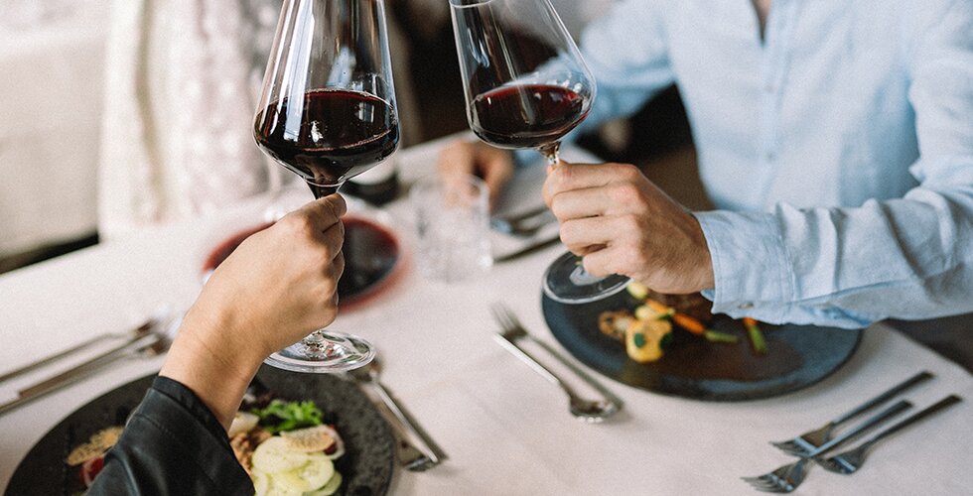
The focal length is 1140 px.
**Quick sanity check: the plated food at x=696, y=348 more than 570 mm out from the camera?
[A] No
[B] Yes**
B

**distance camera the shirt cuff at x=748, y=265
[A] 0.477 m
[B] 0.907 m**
B

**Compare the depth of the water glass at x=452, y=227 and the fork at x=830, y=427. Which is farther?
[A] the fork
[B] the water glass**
B

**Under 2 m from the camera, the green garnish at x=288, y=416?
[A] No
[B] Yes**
B

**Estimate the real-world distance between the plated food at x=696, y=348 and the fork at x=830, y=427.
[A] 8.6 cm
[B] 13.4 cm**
B

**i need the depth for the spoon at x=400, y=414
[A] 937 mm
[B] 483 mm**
A

